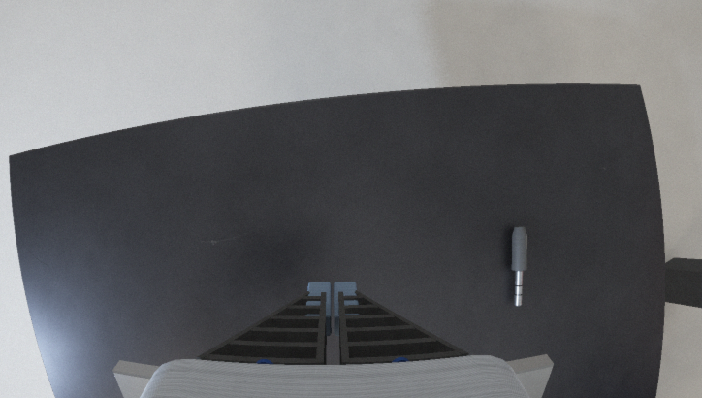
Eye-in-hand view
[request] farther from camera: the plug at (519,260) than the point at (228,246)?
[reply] yes
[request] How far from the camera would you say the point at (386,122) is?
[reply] around 26.8cm
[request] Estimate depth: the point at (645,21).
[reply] around 126.3cm
